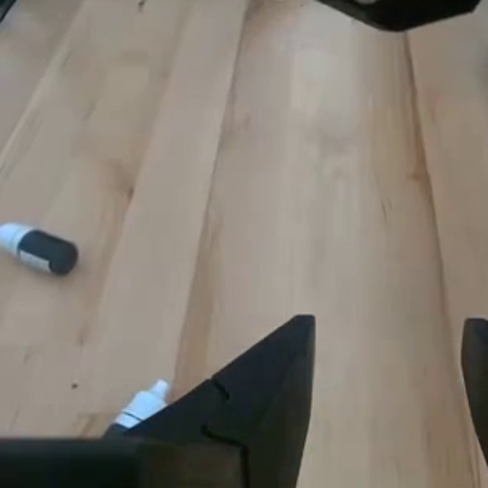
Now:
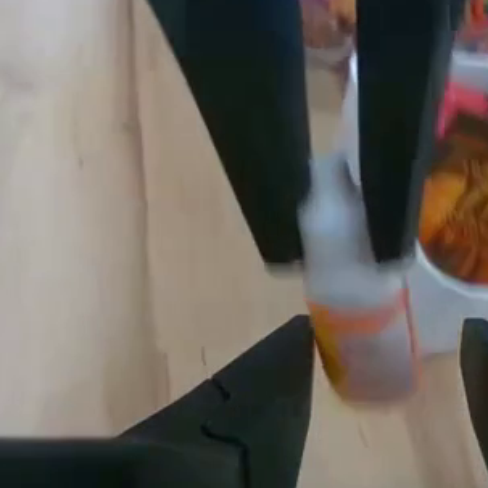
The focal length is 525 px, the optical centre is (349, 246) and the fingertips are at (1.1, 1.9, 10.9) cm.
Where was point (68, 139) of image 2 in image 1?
[372, 186]
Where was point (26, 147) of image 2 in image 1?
[341, 195]
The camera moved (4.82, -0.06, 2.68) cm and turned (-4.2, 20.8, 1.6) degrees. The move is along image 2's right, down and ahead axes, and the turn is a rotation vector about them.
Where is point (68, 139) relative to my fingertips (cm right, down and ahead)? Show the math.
Same point in image 1: (372, 186)
Lens distortion: small
With the camera's turn undone = (372, 186) rotated by (4.2, -20.8, -1.6) degrees = (172, 144)
Disparity in x = 172 - 68 = 104 px
Pixels from centre = 172 - 349 = -177 px
Depth = (focal length * move right - pixels from centre * move ahead) / disparity = (525 * 4.82 - (-177) * 2.68) / 104 = (2530.5 - (-474.36)) / 104 = 3004.86 / 104 = 28.9 cm
Right of the camera: about -15.7 cm
Down from the camera: about -5.9 cm
Offset = (right, down, depth) - fingertips = (-15.7, -5.9, 28.9) - (1.1, 1.9, 10.9) = (-16.8, -7.8, 18.0) cm
Between the fingers? no
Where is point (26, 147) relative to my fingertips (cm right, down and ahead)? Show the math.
Same point in image 1: (341, 195)
Lens distortion: small
With the camera's turn undone = (341, 195) rotated by (4.2, -20.8, -1.6) degrees = (137, 153)
Disparity in x = 137 - 26 = 111 px
Pixels from centre = 137 - 349 = -212 px
Depth = (focal length * move right - pixels from centre * move ahead) / disparity = (525 * 4.82 - (-212) * 2.68) / 111 = (2530.5 - (-568.16)) / 111 = 3098.66 / 111 = 27.9 cm
Right of the camera: about -17.4 cm
Down from the camera: about -5.3 cm
Offset = (right, down, depth) - fingertips = (-17.4, -5.3, 27.9) - (1.1, 1.9, 10.9) = (-18.5, -7.2, 17.0) cm
Between the fingers? no
